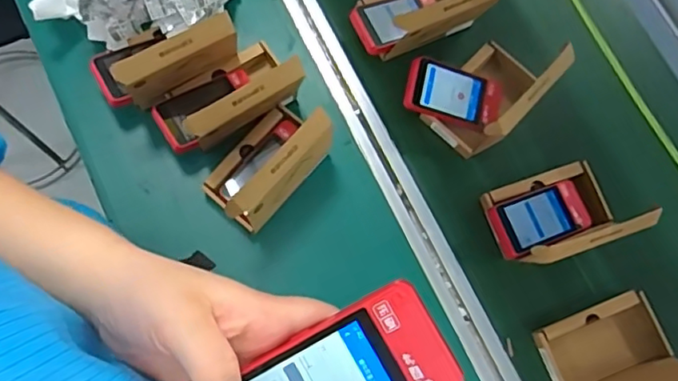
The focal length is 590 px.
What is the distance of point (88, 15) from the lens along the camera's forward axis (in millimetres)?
706

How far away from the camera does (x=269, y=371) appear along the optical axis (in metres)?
0.30

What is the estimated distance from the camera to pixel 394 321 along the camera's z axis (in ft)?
0.95

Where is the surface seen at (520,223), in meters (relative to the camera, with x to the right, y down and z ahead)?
(0.211, 0.039, 0.687)

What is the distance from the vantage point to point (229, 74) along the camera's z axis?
705 mm

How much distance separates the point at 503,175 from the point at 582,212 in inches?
4.10

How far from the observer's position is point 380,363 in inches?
11.49

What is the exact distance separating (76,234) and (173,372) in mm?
92

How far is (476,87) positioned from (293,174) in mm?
266

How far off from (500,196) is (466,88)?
0.14m

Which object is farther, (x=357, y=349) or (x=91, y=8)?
(x=91, y=8)

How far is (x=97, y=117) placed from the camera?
709 mm

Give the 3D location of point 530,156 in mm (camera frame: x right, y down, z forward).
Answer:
(238, -42, 735)

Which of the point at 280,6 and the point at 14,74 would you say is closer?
the point at 280,6

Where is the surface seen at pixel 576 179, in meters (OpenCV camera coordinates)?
(0.297, -0.014, 0.740)

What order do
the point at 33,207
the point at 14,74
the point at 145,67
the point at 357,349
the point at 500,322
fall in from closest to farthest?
the point at 357,349, the point at 33,207, the point at 145,67, the point at 500,322, the point at 14,74

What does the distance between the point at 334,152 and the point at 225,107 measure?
6.31 inches

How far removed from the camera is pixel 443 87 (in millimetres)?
705

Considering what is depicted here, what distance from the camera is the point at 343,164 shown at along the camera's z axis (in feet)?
2.31

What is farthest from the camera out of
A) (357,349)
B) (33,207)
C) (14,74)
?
(14,74)

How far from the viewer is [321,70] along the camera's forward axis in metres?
0.75

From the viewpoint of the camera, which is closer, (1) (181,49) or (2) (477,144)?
(1) (181,49)

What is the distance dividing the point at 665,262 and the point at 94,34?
730 mm
